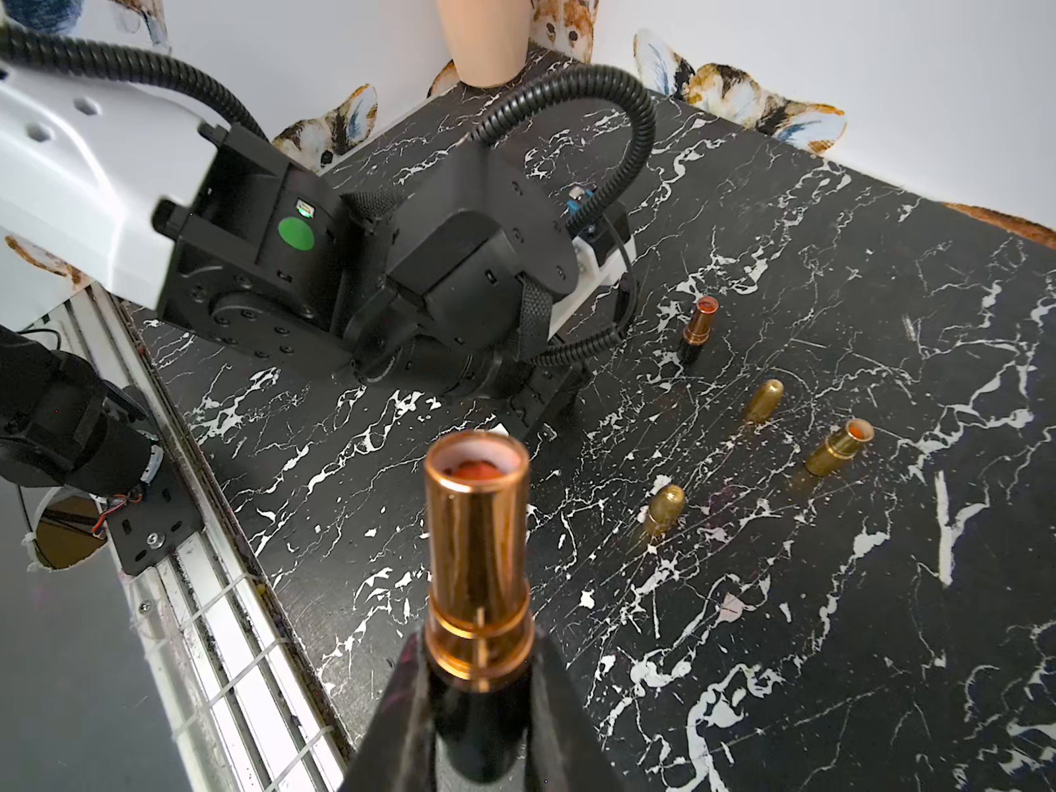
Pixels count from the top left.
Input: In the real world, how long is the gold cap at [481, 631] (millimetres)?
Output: 40
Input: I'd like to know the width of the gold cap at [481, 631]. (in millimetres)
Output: 15
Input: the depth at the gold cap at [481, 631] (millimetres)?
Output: 71
